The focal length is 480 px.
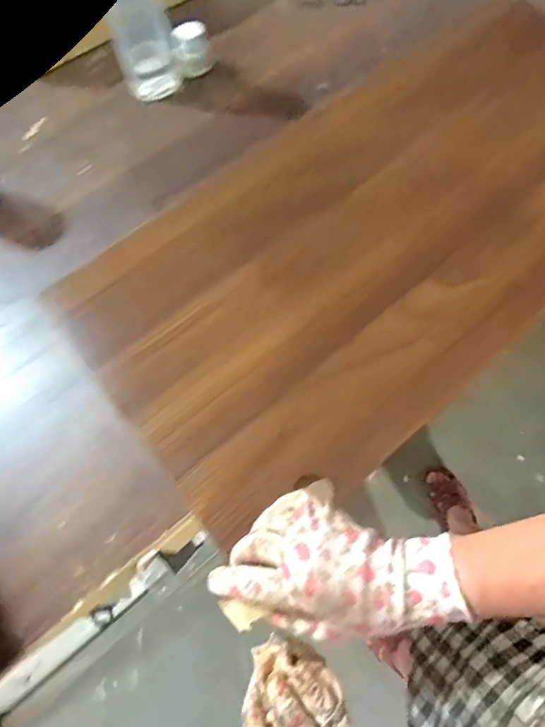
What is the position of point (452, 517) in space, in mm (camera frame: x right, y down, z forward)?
(415, 354, 1105)

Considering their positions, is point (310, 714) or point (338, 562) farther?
point (310, 714)

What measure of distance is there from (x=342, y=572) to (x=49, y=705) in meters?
1.046

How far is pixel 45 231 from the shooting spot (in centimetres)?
57.8

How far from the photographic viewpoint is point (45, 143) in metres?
0.616

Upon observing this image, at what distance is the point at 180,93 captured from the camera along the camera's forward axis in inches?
25.26

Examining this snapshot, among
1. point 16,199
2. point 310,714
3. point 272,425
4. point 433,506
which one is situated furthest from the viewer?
point 272,425

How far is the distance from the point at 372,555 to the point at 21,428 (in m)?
0.355

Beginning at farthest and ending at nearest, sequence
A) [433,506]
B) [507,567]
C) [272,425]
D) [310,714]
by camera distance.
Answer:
[272,425] → [433,506] → [310,714] → [507,567]

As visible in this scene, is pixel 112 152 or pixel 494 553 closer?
pixel 494 553

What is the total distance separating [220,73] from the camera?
0.633m

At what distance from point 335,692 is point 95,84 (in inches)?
29.46

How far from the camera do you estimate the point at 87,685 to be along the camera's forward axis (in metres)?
1.048

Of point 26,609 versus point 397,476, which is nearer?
point 26,609

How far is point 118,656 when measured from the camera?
1.082 metres

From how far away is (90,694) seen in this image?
1043 millimetres

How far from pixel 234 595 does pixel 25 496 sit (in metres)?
0.231

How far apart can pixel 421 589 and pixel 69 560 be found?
11.83 inches

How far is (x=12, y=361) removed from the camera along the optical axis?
1.692ft

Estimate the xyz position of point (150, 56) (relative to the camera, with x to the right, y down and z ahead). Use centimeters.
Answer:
(-15.4, -38.8, 60.5)

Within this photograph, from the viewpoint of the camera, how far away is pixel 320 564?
326mm

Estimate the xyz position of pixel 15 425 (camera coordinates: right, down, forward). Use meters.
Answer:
(-0.256, 0.062, 0.477)

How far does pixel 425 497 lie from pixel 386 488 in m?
0.096
